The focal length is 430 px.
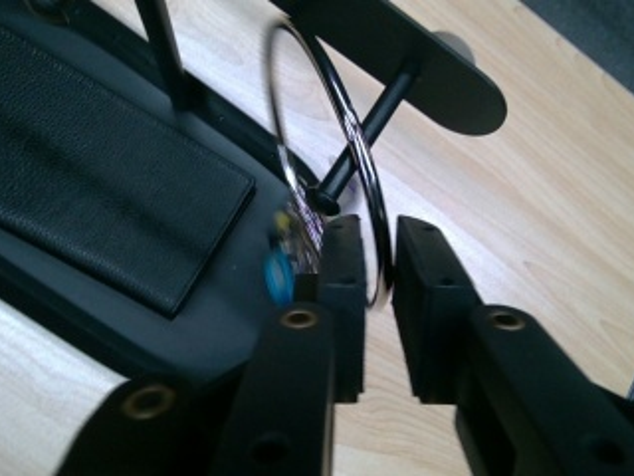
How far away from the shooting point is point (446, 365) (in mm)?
80

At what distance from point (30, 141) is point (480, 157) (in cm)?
29.2

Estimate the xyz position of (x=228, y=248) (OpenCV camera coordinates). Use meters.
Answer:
(-0.055, 0.007, 0.273)

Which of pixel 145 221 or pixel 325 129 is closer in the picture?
pixel 145 221

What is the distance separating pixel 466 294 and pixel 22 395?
268mm

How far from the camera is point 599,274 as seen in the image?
313 millimetres

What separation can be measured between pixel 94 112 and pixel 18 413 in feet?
0.58

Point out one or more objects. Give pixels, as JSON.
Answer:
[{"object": "key ring", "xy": [359, 149]}]

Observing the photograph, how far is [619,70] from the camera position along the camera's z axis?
108.1 cm

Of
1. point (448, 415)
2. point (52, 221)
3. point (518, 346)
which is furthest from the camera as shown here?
point (448, 415)

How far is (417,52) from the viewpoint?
3.88 inches

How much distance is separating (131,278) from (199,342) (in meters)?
0.05

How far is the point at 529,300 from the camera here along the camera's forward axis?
302 mm

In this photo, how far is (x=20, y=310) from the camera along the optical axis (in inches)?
9.94

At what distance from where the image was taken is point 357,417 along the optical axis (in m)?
0.27

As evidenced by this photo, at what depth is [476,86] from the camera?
3.82 inches

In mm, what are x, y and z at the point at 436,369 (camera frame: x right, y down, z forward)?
(23, 25, 80)

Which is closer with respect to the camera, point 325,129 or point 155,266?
point 155,266
